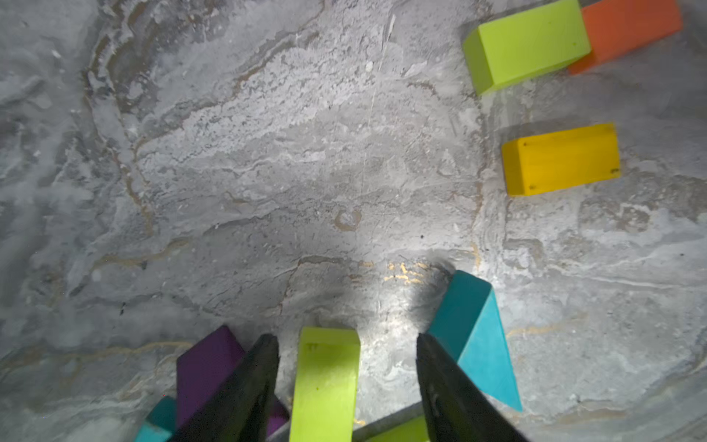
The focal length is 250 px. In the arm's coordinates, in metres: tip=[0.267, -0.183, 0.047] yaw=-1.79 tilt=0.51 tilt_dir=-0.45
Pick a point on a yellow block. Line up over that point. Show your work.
Yellow block: pixel (558, 160)
Where the gripper would land: (339, 311)
Gap right in the image ~ 0.114 m
Gap up in the image ~ 0.075 m
Image right, in the arm's axes = (cos(yaw), sin(yaw)) = (cos(-1.79), sin(-1.79)) = (-0.217, -0.976)
Image up, in the arm's axes = (-sin(yaw), cos(yaw)) = (0.976, -0.217)
Move = gap right * image right + gap up * image up = 0.114 * (-0.217, -0.976) + 0.075 * (0.976, -0.217) = (0.048, -0.128) m
Target = tip + move = (0.267, -0.183) + (0.048, -0.128) = (0.315, -0.311) m
Distance to move = sqrt(0.048**2 + (-0.128)**2) = 0.137 m
Lined up already (within 0.02 m)? 0.137 >= 0.02, so no
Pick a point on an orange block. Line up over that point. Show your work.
Orange block: pixel (624, 25)
Where the gripper would land: (339, 311)
Gap right in the image ~ 0.155 m
Gap up in the image ~ 0.144 m
Image right, in the arm's axes = (cos(yaw), sin(yaw)) = (cos(-1.79), sin(-1.79)) = (-0.217, -0.976)
Image up, in the arm's axes = (-sin(yaw), cos(yaw)) = (0.976, -0.217)
Move = gap right * image right + gap up * image up = 0.155 * (-0.217, -0.976) + 0.144 * (0.976, -0.217) = (0.107, -0.183) m
Target = tip + move = (0.267, -0.183) + (0.107, -0.183) = (0.374, -0.366) m
Distance to move = sqrt(0.107**2 + (-0.183)**2) = 0.212 m
Lined up already (within 0.02 m)? 0.212 >= 0.02, so no
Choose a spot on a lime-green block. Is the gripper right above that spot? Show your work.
Lime-green block: pixel (528, 43)
Where the gripper would land: (339, 311)
Gap right in the image ~ 0.099 m
Gap up in the image ~ 0.132 m
Image right, in the arm's axes = (cos(yaw), sin(yaw)) = (cos(-1.79), sin(-1.79)) = (-0.217, -0.976)
Image up, in the arm's axes = (-sin(yaw), cos(yaw)) = (0.976, -0.217)
Move = gap right * image right + gap up * image up = 0.099 * (-0.217, -0.976) + 0.132 * (0.976, -0.217) = (0.107, -0.125) m
Target = tip + move = (0.267, -0.183) + (0.107, -0.125) = (0.374, -0.308) m
Distance to move = sqrt(0.107**2 + (-0.125)**2) = 0.165 m
Lined up (within 0.02 m)? 0.165 >= 0.02, so no
